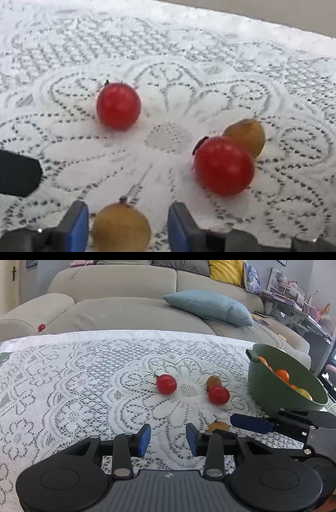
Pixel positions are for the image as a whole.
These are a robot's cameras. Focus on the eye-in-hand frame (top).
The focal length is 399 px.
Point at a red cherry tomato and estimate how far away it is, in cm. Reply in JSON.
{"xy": [117, 106], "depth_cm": 25.2}
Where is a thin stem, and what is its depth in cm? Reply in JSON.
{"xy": [133, 191], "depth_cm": 21.4}
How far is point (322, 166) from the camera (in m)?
0.233
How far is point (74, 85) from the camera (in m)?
0.315
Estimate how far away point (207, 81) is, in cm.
32.3
